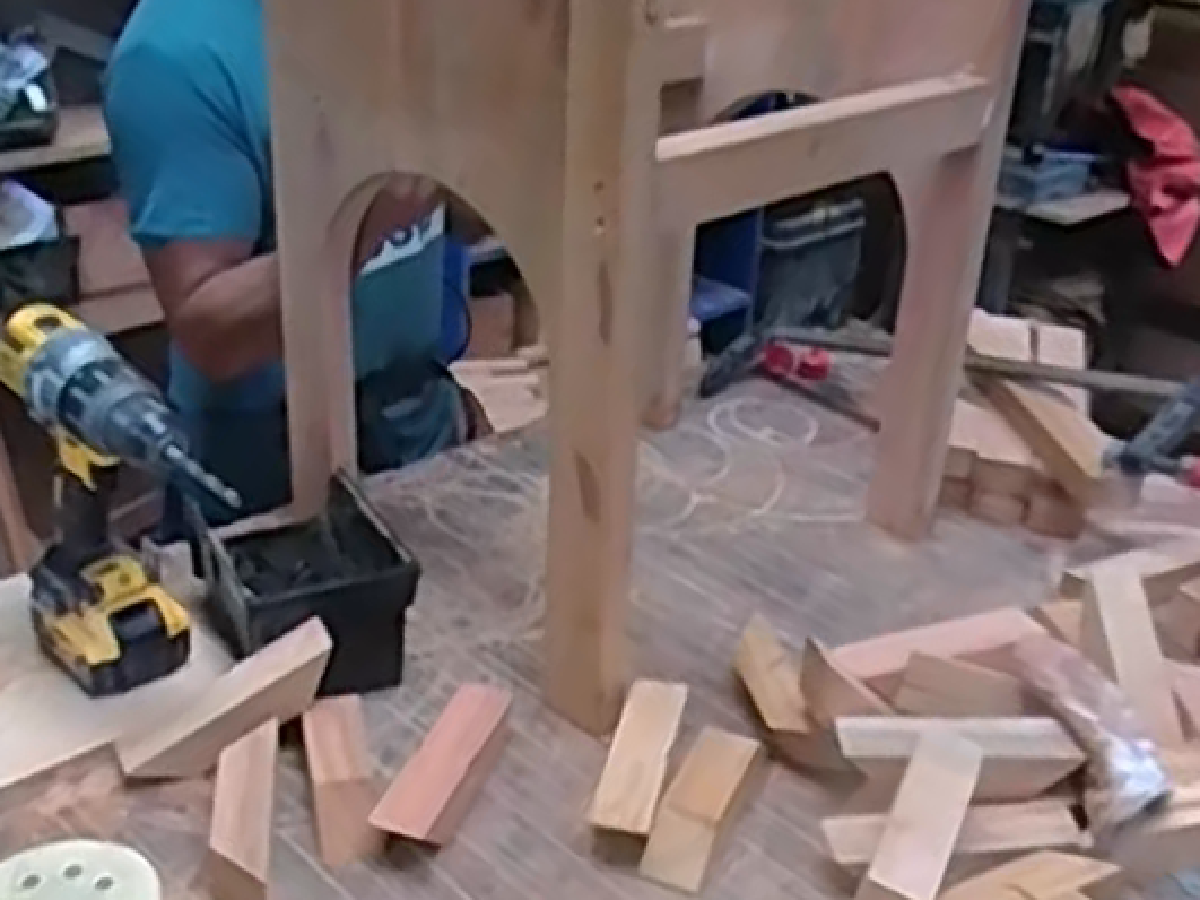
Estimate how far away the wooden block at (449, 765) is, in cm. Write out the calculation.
Endpoints: (503, 688), (402, 839)
Real size ≈ 12.7 cm
Size in pixels = √((503 - 402)² + (839 - 688)²) = 182 px
Focal length ≈ 1400 px
Depth = focal length · real size / size in pixels = 1400 · 12.7 / 182 = 97.7 cm
